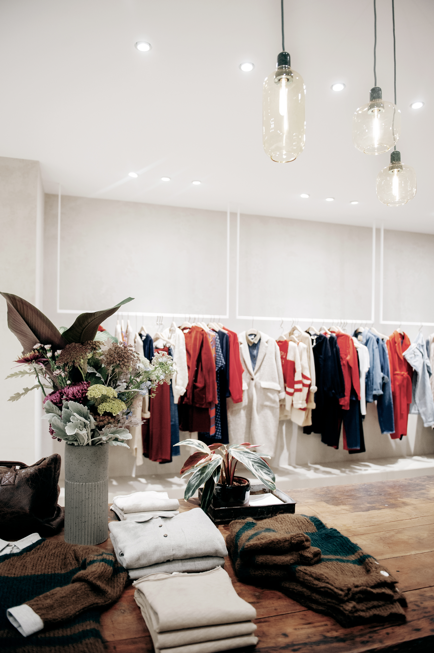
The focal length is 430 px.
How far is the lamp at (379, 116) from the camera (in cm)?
132.0
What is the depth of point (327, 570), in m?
1.034
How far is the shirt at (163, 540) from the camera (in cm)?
124.5
